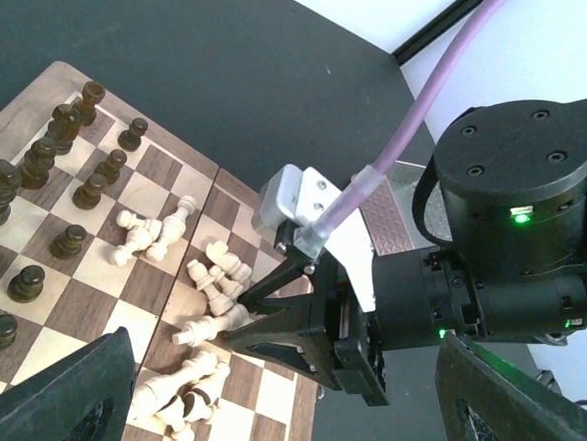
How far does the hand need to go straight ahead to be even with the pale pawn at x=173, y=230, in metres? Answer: About 0.165 metres along the axis.
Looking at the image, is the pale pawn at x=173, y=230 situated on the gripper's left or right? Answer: Left, I think.
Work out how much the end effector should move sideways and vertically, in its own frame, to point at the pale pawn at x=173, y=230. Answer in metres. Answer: Shift 0.079 metres left and 0.050 metres down.
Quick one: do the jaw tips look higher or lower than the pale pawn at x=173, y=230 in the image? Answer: In the image, the jaw tips appear lower than the pale pawn at x=173, y=230.
